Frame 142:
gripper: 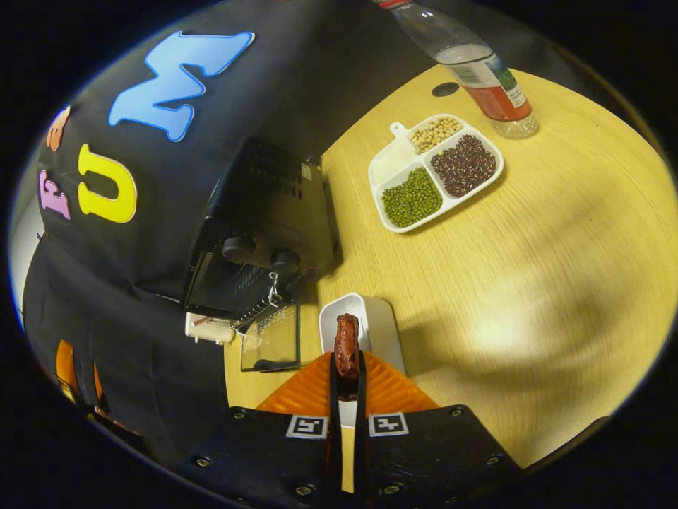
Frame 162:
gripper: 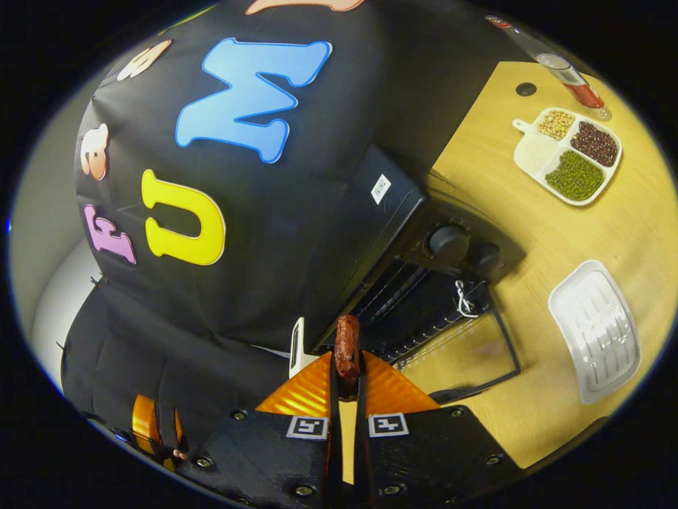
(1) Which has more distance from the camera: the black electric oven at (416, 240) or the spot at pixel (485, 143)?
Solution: spot at pixel (485, 143)
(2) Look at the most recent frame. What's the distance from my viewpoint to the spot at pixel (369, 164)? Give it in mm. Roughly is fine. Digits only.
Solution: 312
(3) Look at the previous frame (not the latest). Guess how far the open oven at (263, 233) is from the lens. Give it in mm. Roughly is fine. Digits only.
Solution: 246
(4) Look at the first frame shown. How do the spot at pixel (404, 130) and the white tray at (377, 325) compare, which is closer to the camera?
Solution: white tray at (377, 325)
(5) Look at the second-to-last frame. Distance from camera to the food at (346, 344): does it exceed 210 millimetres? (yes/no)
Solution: no
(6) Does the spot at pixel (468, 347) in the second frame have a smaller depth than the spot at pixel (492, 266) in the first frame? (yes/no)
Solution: no
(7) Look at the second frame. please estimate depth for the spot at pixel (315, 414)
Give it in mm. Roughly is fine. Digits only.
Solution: 68
